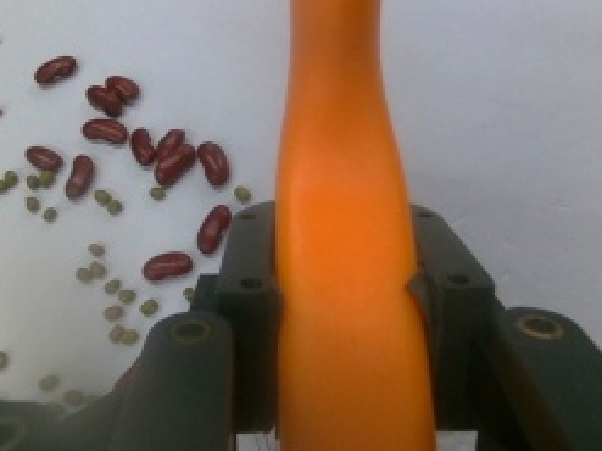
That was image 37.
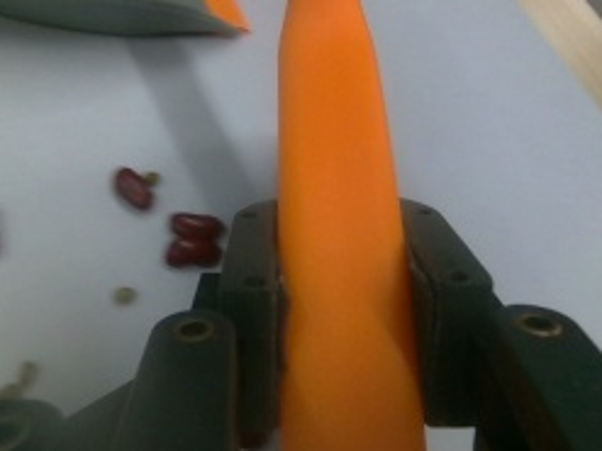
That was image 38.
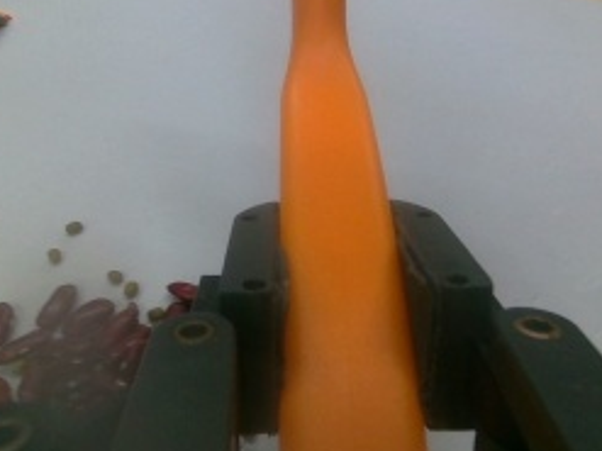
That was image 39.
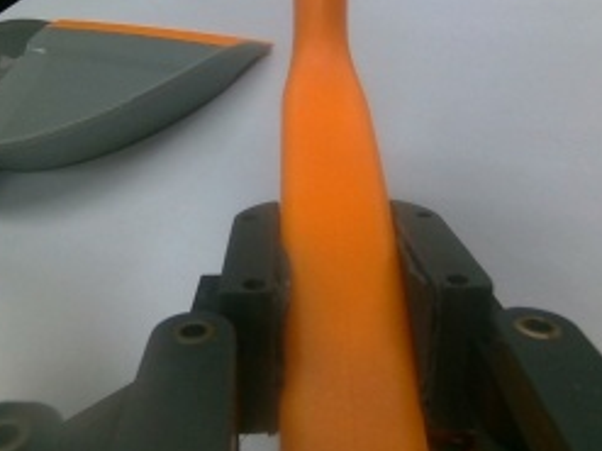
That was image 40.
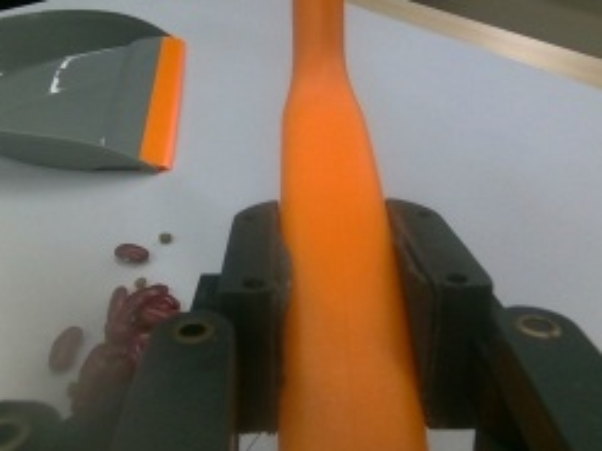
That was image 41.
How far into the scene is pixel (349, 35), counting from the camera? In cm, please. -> 42 cm
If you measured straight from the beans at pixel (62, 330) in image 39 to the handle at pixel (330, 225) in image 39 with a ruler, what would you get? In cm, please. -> 11 cm
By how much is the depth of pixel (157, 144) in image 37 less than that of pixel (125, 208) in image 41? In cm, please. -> 7 cm
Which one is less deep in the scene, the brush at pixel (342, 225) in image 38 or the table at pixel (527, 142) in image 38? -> The brush
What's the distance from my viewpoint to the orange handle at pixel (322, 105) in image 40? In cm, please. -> 10 cm
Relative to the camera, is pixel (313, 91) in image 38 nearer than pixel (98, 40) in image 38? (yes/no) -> Yes
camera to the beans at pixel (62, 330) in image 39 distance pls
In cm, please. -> 16 cm
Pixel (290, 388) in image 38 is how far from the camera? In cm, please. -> 8 cm
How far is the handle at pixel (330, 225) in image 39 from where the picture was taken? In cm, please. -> 9 cm
